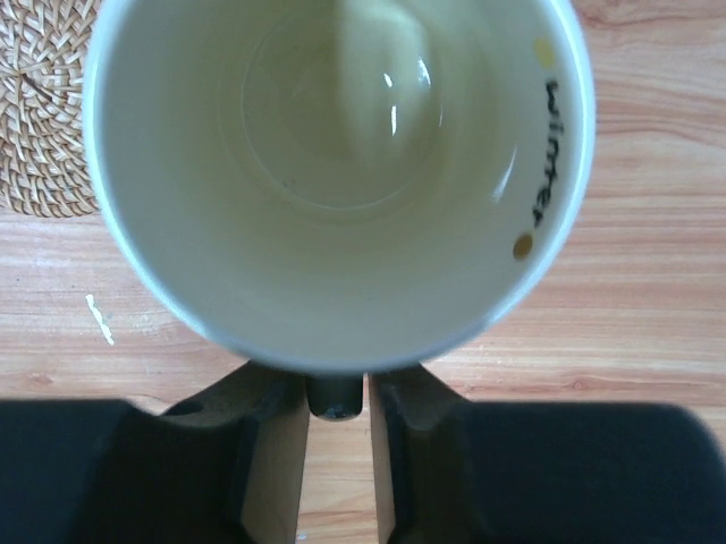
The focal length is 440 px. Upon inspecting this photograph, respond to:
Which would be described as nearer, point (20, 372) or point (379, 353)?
point (379, 353)

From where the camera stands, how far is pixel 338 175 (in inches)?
6.37

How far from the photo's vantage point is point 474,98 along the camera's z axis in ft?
0.390

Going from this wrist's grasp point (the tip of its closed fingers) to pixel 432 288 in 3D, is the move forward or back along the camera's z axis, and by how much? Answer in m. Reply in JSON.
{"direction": "back", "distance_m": 0.053}

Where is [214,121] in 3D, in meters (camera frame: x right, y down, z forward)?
(-0.040, -0.041, 0.122)

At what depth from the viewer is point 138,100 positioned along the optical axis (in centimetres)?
7.9

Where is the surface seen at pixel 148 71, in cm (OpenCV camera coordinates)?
(-3.9, -3.6, 8.0)

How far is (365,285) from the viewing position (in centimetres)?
10.8

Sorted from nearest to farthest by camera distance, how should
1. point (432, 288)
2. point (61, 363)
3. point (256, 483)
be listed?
1. point (256, 483)
2. point (432, 288)
3. point (61, 363)

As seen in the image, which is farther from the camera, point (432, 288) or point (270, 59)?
point (270, 59)

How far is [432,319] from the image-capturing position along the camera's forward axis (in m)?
0.089

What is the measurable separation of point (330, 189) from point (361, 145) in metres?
0.019

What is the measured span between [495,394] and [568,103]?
6.97 inches

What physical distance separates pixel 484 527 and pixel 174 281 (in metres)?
0.067

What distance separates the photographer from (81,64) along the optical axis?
14.9 cm

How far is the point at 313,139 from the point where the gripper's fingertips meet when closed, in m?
0.068

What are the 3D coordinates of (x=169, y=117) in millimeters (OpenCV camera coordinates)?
(-40, -32, 93)

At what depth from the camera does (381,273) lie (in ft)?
0.366

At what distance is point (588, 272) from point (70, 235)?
0.222 meters

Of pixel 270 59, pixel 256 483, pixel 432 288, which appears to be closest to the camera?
pixel 256 483

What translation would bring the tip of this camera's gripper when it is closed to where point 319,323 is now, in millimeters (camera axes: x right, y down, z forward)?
(-2, -8, -55)

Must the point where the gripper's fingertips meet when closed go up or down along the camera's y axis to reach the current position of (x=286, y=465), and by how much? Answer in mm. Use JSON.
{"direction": "down", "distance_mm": 22}

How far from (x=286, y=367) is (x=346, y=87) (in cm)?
10.8

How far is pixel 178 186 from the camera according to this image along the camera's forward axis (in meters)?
0.095

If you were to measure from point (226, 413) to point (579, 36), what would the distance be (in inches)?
3.23

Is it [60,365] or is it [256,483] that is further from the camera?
[60,365]

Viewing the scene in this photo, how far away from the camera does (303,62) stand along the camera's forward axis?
0.490ft
